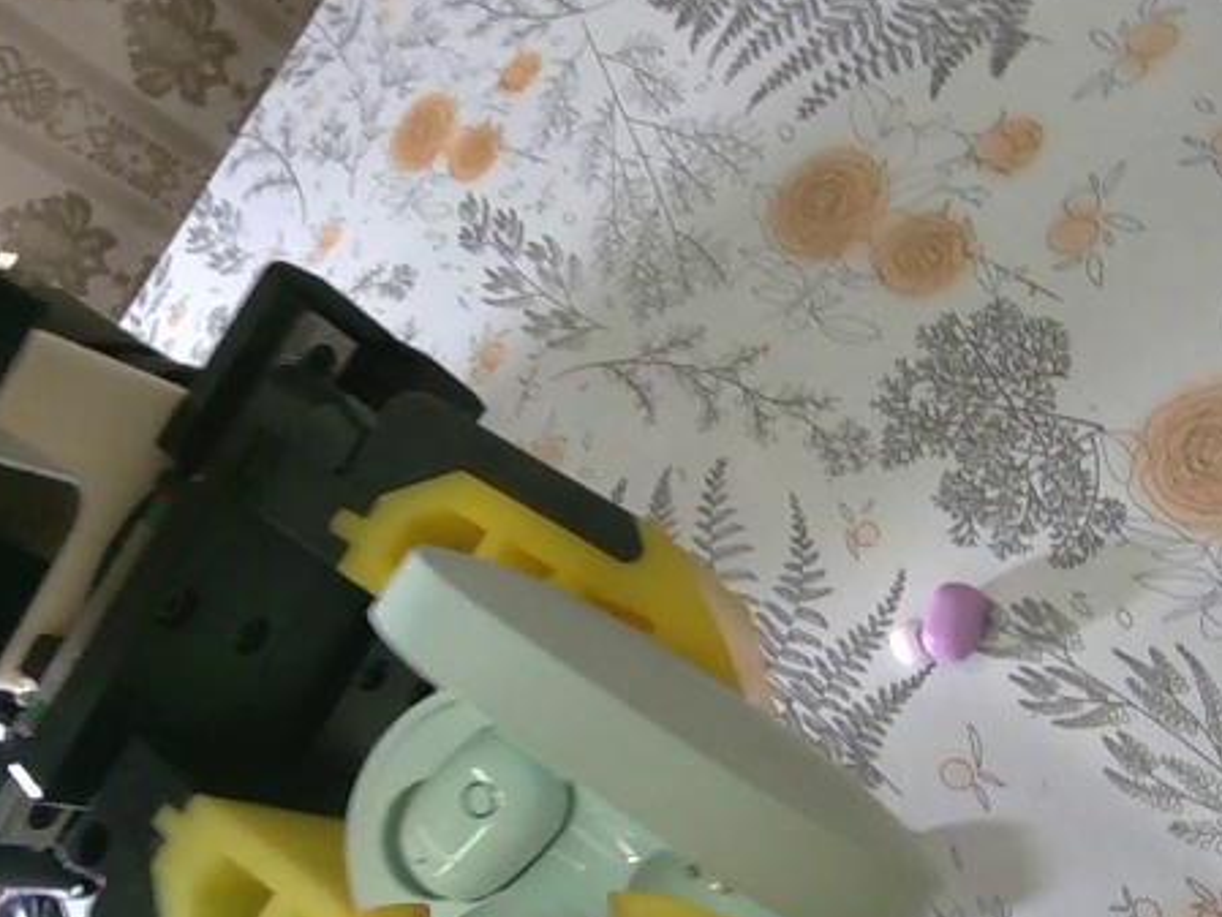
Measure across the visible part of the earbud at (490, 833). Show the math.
Real span: about 1.5 cm
Edges: (433, 776), (523, 866)
Apparent span = sqrt((523 - 433)^2 + (866 - 776)^2) = 127 px
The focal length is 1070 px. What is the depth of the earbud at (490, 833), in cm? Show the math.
Distance = focal length * real span / apparent span = 1070 * 1.5 / 127 = 12.6 cm
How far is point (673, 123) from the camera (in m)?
0.403
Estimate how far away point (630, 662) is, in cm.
10.1
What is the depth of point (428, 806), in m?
0.123
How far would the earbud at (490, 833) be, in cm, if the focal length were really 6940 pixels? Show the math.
Distance = focal length * real span / apparent span = 6940 * 1.5 / 127 = 82.0 cm
